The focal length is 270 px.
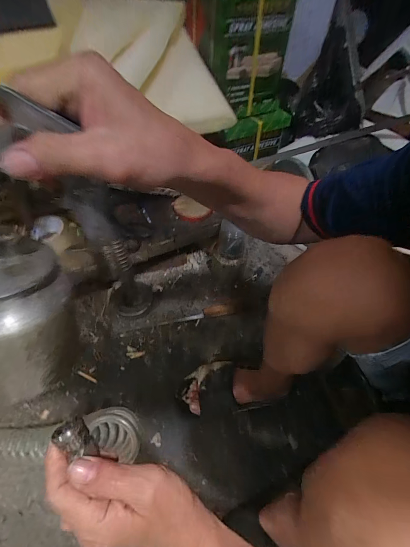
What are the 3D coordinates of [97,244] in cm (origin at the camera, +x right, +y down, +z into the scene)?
(-8.8, -2.4, 22.4)

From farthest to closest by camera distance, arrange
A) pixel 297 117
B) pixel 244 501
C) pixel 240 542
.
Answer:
pixel 297 117 > pixel 244 501 > pixel 240 542

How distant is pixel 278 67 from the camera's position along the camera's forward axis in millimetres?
833

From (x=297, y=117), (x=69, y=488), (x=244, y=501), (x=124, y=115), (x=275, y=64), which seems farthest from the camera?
(x=297, y=117)

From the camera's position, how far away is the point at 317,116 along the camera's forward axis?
1044mm

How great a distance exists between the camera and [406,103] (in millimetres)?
1020

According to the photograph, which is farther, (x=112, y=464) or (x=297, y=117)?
(x=297, y=117)

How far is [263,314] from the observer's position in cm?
75.4

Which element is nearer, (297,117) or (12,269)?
(12,269)

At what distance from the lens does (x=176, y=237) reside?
0.703m

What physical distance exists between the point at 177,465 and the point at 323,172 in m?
0.826

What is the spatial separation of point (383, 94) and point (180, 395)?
1.266 m

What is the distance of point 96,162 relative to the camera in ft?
0.526

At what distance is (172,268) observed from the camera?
2.802 feet

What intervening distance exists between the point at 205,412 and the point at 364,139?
0.860 meters

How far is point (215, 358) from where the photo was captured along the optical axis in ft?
2.260

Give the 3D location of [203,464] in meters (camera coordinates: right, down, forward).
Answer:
(-0.004, 0.392, 0.559)

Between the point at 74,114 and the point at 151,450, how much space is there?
618mm

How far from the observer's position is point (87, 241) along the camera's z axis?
0.219m

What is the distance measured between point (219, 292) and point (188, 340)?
0.169 m

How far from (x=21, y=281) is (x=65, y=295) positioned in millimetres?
41

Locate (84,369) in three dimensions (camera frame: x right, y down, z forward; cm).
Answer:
(-29.4, 23.4, 66.3)

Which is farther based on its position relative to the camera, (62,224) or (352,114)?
(352,114)
